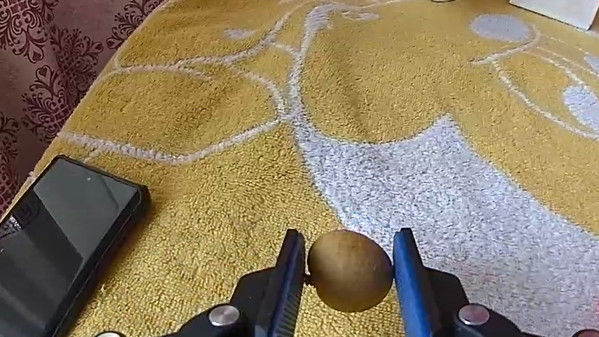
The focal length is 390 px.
**Question:** Suppose a caption reads 'the phone near x=31, y=286 appears on the right side of the small brown kiwi-like fruit near x=348, y=271'. Is the caption correct?
[A] no [B] yes
**Answer:** [A]

**Question:** To approach the small brown kiwi-like fruit near x=348, y=271 from the side facing the phone near x=31, y=286, do I come in from the right or left, in the camera view?
[A] right [B] left
**Answer:** [B]

